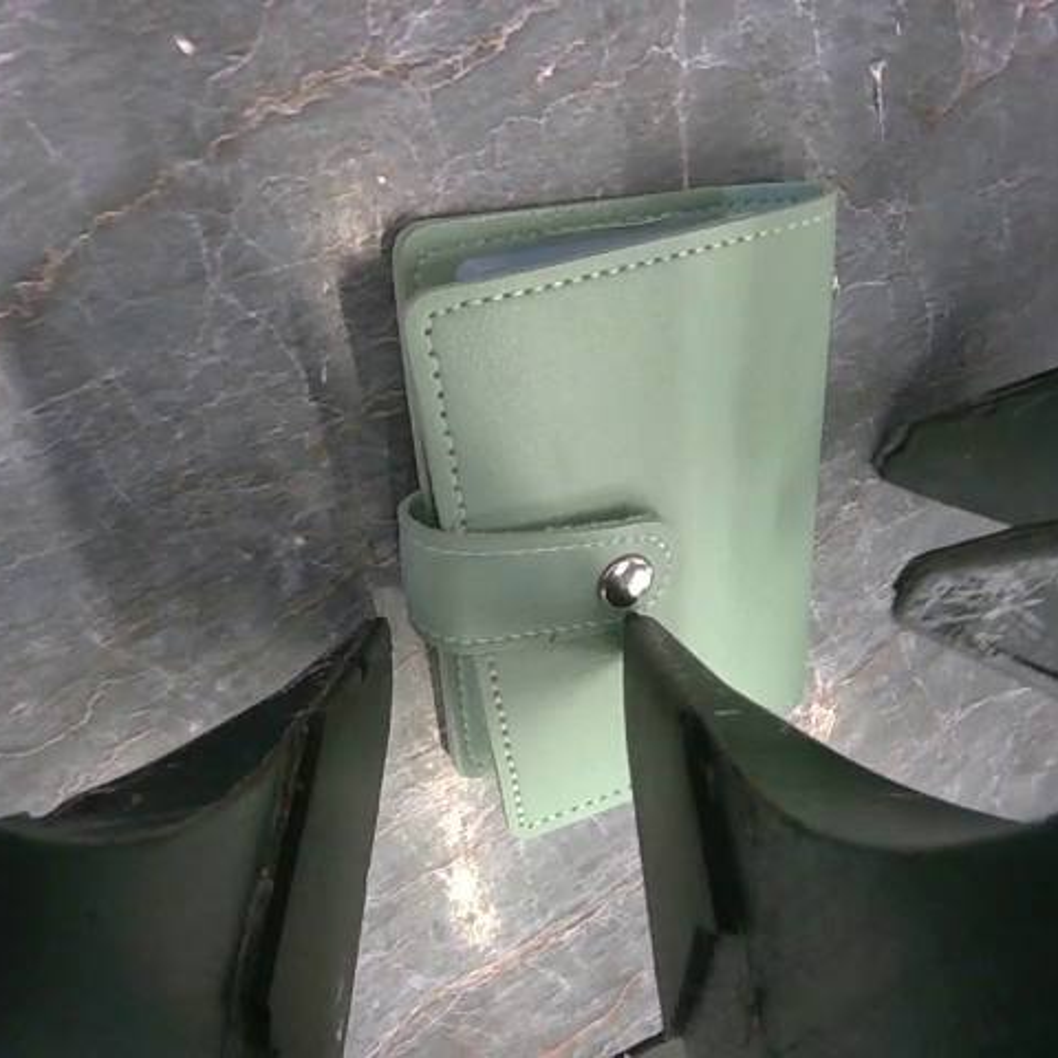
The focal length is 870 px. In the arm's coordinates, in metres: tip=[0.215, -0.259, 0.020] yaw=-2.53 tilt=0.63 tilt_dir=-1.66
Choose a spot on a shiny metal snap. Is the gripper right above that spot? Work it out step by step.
Shiny metal snap: at (627, 578)
Spot straight below the gripper: (504, 645)
Error right in the image ~ 0.016 m
Error up in the image ~ 0.014 m
Image right, in the arm's axes = (cos(yaw), sin(yaw)) = (cos(-2.53), sin(-2.53)) = (-0.819, -0.574)
Image up, in the arm's axes = (-sin(yaw), cos(yaw)) = (0.574, -0.819)
Move = error right * image right + error up * image up = 0.016 * (-0.819, -0.574) + 0.014 * (0.574, -0.819) = (-0.005, -0.021) m
Target = tip + move = (0.215, -0.259) + (-0.005, -0.021) = (0.210, -0.280) m
Length of the move = sqrt((-0.005)**2 + (-0.021)**2) = 0.022 m
Lined up (within 0.02 m)? 0.022 >= 0.02, so no
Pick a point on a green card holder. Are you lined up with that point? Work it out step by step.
Green card holder: at (618, 358)
Spot straight below the gripper: (504, 645)
Error right in the image ~ 0.015 m
Error up in the image ~ 0.049 m
Image right, in the arm's axes = (cos(yaw), sin(yaw)) = (cos(-2.53), sin(-2.53)) = (-0.819, -0.574)
Image up, in the arm's axes = (-sin(yaw), cos(yaw)) = (0.574, -0.819)
Move = error right * image right + error up * image up = 0.015 * (-0.819, -0.574) + 0.049 * (0.574, -0.819) = (0.016, -0.049) m
Target = tip + move = (0.215, -0.259) + (0.016, -0.049) = (0.231, -0.308) m
Length of the move = sqrt(0.016**2 + (-0.049)**2) = 0.052 m
Lined up (within 0.02 m)? 0.052 >= 0.02, so no
